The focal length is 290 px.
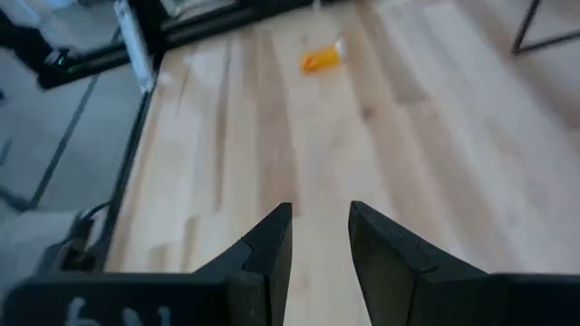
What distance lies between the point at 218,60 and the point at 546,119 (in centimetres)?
46.4

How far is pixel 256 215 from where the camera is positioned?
1.040ft

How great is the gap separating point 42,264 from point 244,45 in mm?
418

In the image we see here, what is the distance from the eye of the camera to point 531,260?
22.8cm

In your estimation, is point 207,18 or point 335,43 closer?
point 335,43

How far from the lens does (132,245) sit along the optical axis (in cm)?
33.8

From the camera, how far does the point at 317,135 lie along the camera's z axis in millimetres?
357

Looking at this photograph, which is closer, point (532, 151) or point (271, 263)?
point (271, 263)

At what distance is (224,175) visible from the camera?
0.36 m

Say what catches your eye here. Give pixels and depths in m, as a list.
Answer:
- black frame rail (110, 58): 0.594 m
- orange bottle (322, 58): 0.415 m

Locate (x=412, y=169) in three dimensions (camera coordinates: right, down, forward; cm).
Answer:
(12.2, 0.5, 29.8)

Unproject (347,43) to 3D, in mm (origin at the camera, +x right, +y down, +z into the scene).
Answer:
(82, -183, 441)

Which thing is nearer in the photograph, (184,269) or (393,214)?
(393,214)

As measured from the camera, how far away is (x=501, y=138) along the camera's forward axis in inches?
11.49

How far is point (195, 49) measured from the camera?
55.6cm

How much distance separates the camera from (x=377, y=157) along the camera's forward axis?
1.044 feet

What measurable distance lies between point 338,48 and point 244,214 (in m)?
0.26

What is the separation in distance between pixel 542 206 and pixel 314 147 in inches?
8.67
